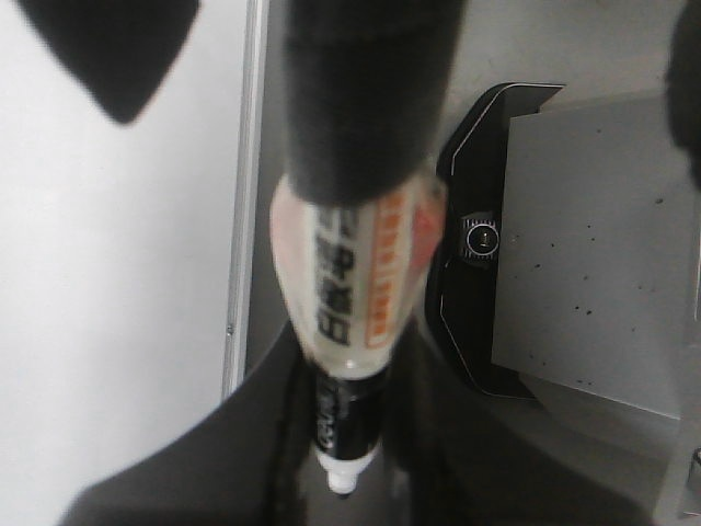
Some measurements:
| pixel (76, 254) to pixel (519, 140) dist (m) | 0.668 |
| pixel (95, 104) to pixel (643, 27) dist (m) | 1.026 |
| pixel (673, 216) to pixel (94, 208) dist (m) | 0.475 |
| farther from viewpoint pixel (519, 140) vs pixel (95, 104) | pixel (519, 140) |
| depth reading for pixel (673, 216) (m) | 0.492 |
